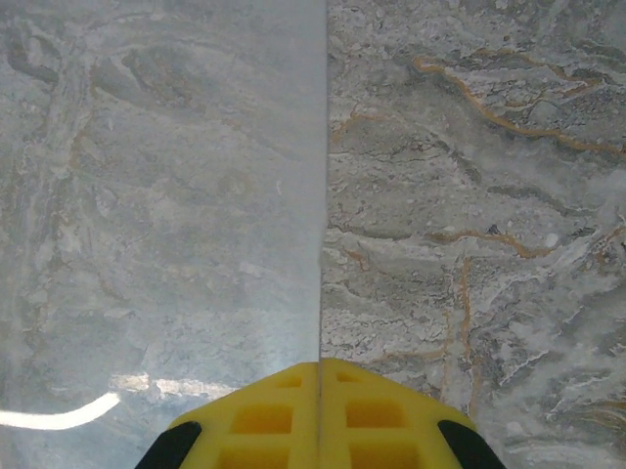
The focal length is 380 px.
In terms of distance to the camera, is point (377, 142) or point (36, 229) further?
point (36, 229)

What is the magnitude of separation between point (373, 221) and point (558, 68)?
0.083 metres

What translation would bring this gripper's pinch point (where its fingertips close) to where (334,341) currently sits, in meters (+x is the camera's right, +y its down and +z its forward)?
(0.007, 0.010, 0.070)

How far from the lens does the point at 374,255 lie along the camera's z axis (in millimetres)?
153

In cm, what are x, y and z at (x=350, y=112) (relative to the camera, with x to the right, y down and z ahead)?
(1.4, -4.6, 14.5)

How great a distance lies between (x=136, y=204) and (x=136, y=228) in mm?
11

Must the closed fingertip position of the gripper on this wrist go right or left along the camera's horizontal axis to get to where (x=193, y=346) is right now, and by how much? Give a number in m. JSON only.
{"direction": "left", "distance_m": 0.057}

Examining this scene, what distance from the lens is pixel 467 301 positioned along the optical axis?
0.494 feet

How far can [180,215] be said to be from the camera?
0.540 ft

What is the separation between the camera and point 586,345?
146mm

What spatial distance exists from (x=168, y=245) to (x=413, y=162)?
10.9cm

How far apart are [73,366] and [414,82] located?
0.205 meters

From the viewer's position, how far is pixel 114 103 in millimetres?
160

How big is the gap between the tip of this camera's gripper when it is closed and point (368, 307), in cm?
6.8

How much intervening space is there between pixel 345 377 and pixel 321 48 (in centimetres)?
11.7

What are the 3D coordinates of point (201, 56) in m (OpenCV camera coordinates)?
(-0.045, -0.071, 0.150)

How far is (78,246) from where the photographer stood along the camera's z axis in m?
0.176

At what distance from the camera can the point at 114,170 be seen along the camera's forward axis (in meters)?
0.166

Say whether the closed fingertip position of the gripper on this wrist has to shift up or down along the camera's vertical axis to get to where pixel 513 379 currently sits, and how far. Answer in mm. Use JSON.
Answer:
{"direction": "down", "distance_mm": 23}

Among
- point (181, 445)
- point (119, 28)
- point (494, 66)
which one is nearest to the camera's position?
point (181, 445)

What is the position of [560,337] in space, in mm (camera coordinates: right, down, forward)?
(96, 40, 147)

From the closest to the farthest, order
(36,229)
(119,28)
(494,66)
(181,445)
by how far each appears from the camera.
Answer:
1. (181,445)
2. (494,66)
3. (119,28)
4. (36,229)

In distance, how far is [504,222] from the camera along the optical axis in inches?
5.61

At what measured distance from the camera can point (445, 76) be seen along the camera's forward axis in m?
0.137

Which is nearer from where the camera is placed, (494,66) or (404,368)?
(494,66)

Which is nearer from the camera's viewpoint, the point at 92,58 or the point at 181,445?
the point at 181,445

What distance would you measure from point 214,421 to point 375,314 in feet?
0.337
